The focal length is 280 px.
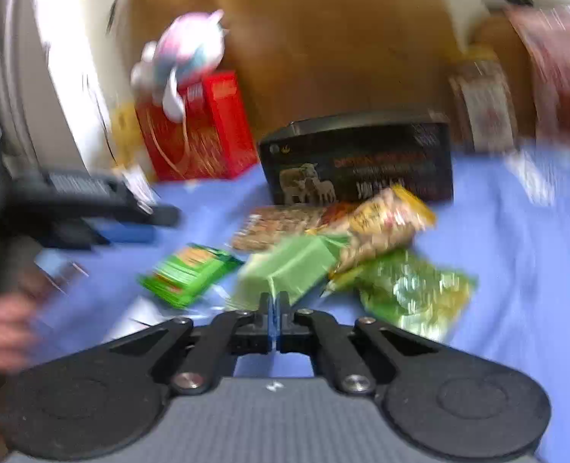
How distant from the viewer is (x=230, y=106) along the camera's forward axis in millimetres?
465

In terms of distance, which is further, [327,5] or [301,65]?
[301,65]

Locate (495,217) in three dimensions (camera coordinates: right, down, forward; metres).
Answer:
(0.180, -0.012, 0.194)

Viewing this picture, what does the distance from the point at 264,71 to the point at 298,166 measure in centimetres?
30.2

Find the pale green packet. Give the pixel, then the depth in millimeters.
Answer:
(292, 265), 153 millimeters

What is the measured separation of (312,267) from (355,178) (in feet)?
0.455

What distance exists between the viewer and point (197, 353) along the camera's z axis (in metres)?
0.066

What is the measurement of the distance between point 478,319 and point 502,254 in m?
0.063

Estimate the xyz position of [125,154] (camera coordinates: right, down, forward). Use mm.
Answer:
(-337, -164, 521)

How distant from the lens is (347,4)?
0.343 meters

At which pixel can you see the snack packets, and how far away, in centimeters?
(375, 223), 20.9 centimeters

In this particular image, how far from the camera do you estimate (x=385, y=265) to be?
0.191 m

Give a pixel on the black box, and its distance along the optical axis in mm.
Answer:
[356,166], 260 mm

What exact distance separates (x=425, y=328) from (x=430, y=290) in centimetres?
3.0

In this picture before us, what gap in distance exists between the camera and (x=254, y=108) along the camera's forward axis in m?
0.518

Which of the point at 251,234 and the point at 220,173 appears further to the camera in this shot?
the point at 220,173

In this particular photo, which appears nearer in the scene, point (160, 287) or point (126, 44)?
point (160, 287)

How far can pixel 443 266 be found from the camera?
17.4 cm

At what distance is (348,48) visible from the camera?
0.392 meters

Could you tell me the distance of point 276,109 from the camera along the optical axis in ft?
1.655
